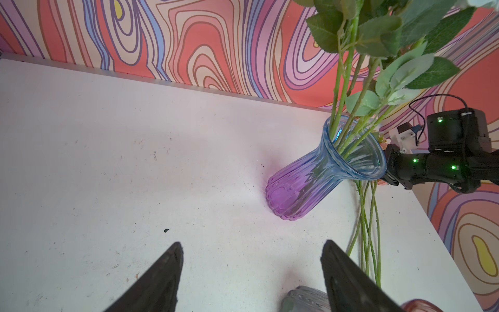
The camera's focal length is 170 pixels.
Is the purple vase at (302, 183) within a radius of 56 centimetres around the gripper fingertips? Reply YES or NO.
YES.
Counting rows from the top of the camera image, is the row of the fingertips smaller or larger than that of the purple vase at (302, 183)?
Larger.
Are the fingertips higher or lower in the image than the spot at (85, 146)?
Lower.
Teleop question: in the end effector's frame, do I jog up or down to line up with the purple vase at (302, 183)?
Down.
